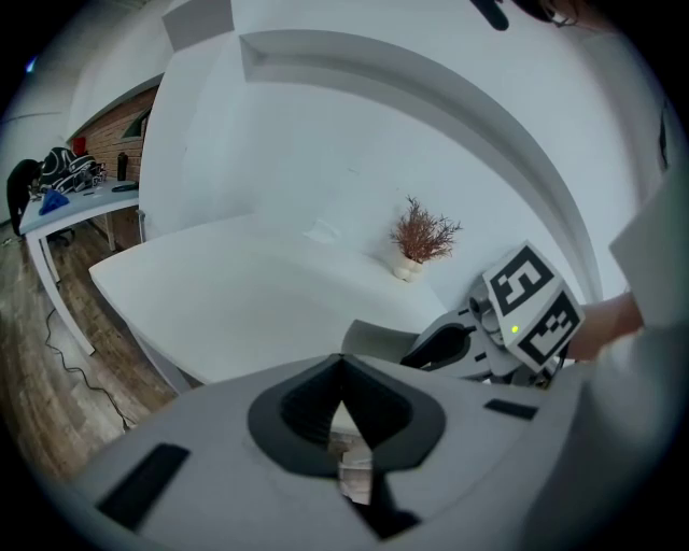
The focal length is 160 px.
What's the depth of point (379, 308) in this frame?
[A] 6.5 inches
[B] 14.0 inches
[B] 14.0 inches
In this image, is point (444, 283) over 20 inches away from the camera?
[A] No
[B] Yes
[B] Yes
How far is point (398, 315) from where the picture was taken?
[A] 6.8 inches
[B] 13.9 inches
[B] 13.9 inches
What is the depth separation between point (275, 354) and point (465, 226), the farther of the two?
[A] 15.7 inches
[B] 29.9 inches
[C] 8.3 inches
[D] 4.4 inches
[A] 15.7 inches
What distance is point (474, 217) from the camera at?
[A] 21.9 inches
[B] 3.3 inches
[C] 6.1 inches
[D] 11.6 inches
[A] 21.9 inches
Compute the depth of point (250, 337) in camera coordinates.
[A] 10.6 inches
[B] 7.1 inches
[B] 7.1 inches
